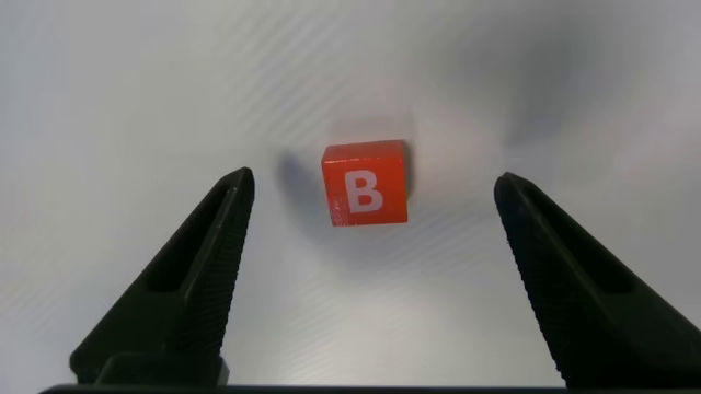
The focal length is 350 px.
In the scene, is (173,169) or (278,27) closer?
(278,27)

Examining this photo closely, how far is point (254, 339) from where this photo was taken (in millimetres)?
200

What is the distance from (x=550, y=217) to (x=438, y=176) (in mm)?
51

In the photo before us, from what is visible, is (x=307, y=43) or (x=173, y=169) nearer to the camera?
(x=307, y=43)

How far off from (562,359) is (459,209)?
0.241 feet

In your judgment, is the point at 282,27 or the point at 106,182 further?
the point at 106,182

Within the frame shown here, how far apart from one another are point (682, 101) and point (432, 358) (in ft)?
0.52

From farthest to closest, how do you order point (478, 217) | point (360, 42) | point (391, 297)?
1. point (391, 297)
2. point (478, 217)
3. point (360, 42)

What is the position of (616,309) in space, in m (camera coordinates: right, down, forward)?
(0.055, 0.023, 0.071)

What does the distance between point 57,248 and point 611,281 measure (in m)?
0.23

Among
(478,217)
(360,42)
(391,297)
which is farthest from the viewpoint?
(391,297)

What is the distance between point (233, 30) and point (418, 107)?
0.237 ft

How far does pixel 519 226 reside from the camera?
10.6 centimetres

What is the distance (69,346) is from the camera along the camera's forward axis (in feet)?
0.72

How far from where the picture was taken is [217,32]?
126 mm

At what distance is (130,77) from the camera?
13.7cm

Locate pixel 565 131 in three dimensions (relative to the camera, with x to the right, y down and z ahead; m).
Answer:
(0.082, -0.024, 0.130)

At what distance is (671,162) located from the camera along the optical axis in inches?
5.15

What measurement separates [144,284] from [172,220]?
0.10 m

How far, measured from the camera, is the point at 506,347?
0.603ft

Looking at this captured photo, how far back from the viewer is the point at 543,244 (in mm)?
92

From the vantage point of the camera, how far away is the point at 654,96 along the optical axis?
0.398 feet

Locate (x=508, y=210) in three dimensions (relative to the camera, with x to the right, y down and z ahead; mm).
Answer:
(54, 5, 114)
